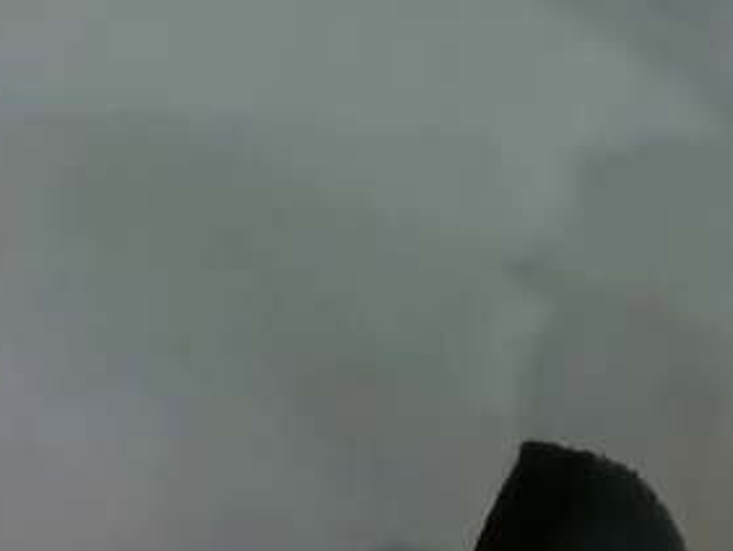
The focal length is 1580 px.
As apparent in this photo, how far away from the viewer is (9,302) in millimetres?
273

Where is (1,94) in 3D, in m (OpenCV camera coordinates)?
(-0.070, -0.035, 0.302)

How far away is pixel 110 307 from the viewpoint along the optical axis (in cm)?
27.6

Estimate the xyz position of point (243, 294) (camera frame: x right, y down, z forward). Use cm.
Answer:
(-2.2, 0.4, 28.3)

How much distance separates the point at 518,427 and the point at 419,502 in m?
0.02

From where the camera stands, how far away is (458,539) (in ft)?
0.85

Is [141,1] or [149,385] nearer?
[149,385]

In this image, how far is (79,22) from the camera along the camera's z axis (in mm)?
317

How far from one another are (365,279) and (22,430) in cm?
6.9

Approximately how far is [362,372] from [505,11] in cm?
10.3

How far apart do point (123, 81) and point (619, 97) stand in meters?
0.10

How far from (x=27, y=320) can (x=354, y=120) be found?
0.08 meters

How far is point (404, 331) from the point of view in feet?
0.93

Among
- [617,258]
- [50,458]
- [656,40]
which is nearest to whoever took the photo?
[50,458]

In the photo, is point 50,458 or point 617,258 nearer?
point 50,458

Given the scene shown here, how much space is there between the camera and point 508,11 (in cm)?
34.1

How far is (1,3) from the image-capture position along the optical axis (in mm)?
317

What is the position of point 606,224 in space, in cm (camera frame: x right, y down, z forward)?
(4.7, -1.0, 30.8)

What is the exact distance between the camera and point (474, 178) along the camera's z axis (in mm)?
310

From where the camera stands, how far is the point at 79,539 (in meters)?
0.25

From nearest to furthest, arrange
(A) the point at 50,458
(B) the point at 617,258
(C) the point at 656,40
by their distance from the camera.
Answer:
(A) the point at 50,458
(B) the point at 617,258
(C) the point at 656,40

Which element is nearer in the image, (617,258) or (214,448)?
(214,448)

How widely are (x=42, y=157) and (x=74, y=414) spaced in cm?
5.7
